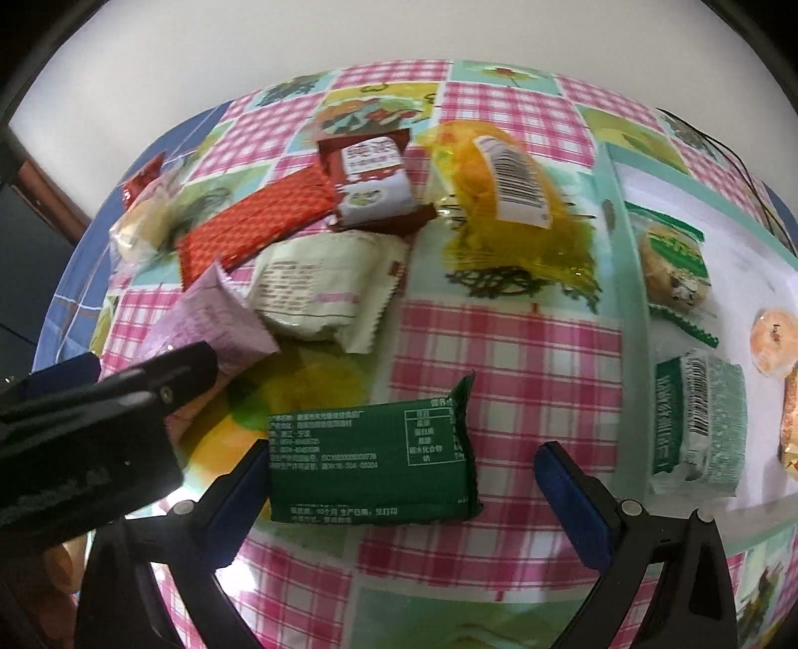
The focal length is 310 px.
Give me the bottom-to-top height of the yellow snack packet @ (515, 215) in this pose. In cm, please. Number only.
4.9

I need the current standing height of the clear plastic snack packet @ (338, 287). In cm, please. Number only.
2.0

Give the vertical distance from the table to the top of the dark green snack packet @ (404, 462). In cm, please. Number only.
2.5

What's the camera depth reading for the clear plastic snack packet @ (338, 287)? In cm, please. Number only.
12.3

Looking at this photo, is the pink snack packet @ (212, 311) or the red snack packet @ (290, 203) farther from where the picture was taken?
red snack packet

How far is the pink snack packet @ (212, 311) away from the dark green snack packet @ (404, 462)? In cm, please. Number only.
9.7

